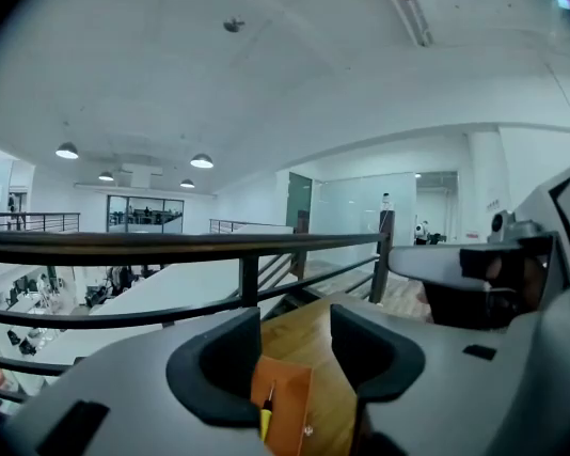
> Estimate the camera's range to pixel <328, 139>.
196.2 centimetres
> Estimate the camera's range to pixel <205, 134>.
344.3 centimetres
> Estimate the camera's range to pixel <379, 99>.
139.4 centimetres
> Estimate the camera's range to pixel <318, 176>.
417.1 centimetres
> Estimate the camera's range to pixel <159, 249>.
32.1 centimetres
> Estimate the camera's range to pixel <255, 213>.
393.3 centimetres
